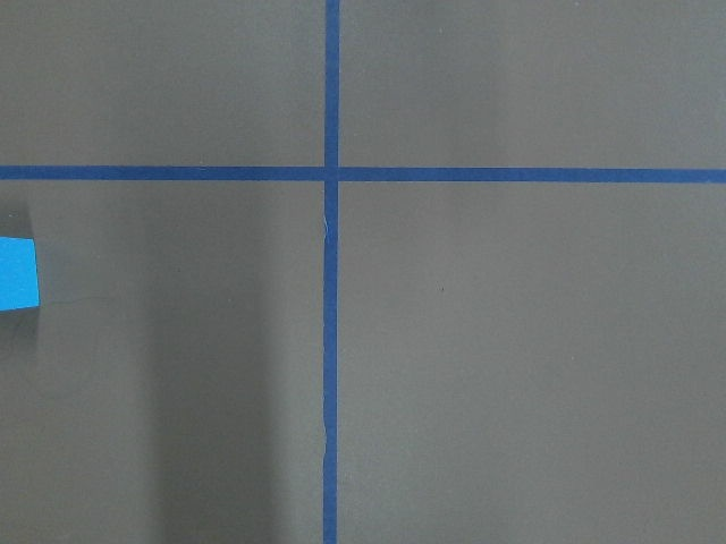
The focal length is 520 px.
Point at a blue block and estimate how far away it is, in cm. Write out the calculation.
Location: (18, 271)
Opposite edges: (19, 238), (19, 308)
Apparent span = 308 − 238 = 70 px
Physical span ≈ 4.8 cm
Depth = focal length × physical span ÷ apparent span = 520 × 4.8 ÷ 70 = 35.7 cm
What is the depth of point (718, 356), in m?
0.388
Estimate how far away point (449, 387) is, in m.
0.384
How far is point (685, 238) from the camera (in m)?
0.385
